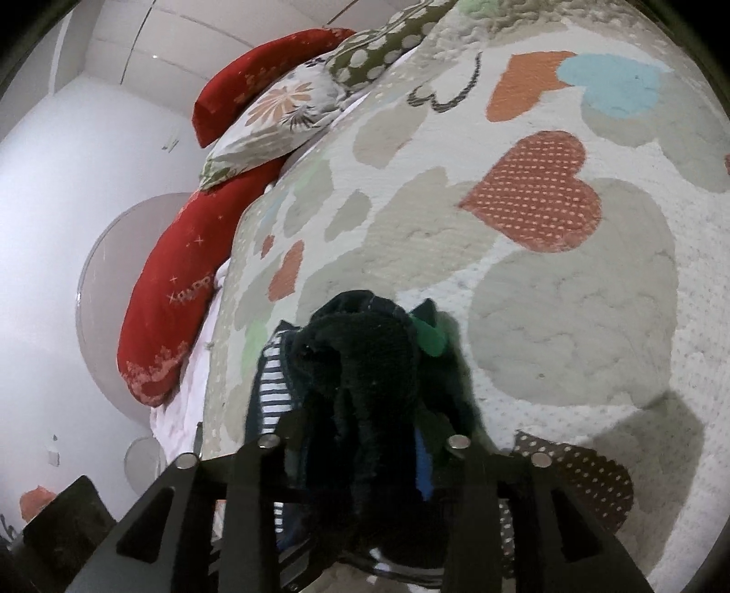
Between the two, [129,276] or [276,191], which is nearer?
[276,191]

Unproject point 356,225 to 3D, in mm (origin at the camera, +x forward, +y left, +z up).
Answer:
(259, 3, 85)

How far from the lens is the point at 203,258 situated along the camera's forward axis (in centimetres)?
64.7

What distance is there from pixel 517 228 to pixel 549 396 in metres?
0.091

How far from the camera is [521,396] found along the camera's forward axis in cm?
10.9

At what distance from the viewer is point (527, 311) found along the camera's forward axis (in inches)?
4.69

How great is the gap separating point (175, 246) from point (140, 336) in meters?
0.298

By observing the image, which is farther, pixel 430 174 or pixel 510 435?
pixel 430 174

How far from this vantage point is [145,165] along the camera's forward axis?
1318 millimetres

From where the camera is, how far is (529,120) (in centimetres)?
13.5

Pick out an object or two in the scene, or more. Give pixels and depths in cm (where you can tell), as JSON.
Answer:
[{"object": "white wall", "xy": [69, 205]}, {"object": "pants", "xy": [365, 378]}, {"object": "quilt", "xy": [547, 296], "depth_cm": 11.3}]

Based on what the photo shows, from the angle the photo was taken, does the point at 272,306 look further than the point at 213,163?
No

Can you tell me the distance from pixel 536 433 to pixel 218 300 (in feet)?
2.387

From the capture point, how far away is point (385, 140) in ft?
0.908

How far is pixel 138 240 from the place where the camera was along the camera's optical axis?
1270 millimetres

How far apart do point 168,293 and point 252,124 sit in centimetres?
49.2

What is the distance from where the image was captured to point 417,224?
7.70 inches

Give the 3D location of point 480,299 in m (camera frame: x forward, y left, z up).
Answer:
(0.142, -0.066, 0.008)
